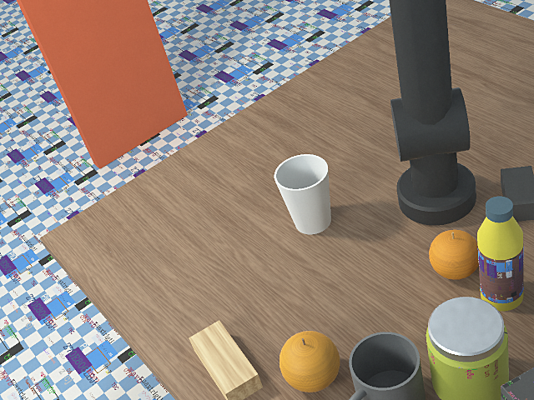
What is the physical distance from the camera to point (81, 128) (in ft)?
7.653

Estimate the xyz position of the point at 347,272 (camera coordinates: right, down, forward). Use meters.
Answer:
(0.110, 0.100, 1.082)

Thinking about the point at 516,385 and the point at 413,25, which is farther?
the point at 413,25

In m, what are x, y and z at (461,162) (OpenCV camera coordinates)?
(0.294, -0.056, 1.194)

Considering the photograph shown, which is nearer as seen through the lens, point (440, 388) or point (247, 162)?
point (440, 388)

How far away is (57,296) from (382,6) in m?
1.523

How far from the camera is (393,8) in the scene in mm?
920

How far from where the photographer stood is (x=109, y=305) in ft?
3.722

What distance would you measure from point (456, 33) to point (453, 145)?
49.8 cm

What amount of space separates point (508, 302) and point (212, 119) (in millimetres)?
1653

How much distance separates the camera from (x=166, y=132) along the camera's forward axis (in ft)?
8.238

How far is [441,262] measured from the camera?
1.002 metres

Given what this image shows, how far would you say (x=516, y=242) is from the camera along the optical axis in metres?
0.907

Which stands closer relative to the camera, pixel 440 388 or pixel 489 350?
pixel 489 350

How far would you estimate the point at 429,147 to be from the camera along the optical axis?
1028 millimetres

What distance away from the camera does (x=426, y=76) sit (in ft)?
3.160

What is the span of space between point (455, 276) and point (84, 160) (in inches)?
67.38
